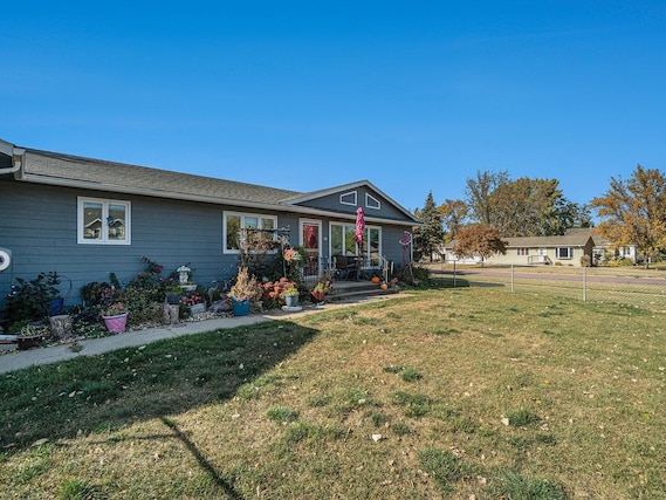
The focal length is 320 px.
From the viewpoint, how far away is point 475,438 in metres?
2.78

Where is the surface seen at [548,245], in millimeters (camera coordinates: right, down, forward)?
(27388, -575, 39112)

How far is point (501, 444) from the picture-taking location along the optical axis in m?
2.69

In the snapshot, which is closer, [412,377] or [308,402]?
[308,402]

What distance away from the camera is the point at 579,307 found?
30.1 ft

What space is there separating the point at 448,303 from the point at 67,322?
903 cm

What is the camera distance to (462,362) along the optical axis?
4646 millimetres

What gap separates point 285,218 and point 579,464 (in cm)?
1020

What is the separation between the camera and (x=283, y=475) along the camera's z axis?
2.34m

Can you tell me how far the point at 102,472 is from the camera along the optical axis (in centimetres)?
243

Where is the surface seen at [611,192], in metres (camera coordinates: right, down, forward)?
(26.94, -5.52, 29.45)

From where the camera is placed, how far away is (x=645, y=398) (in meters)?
3.47

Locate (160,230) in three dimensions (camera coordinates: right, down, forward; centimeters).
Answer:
(-461, -53, 888)

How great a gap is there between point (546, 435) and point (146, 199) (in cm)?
943

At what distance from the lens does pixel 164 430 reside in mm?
2976

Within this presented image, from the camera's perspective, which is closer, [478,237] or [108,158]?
[108,158]

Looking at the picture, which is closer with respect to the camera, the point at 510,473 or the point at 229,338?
the point at 510,473

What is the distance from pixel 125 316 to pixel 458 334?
6575 mm

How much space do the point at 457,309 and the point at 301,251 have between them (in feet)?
16.2

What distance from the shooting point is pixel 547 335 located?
6127mm

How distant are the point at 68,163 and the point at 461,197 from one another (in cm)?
5131

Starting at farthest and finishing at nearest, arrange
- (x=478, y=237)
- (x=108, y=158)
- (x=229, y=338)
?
(x=478, y=237) → (x=108, y=158) → (x=229, y=338)

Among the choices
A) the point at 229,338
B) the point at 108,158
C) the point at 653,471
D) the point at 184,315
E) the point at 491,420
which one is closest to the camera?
the point at 653,471
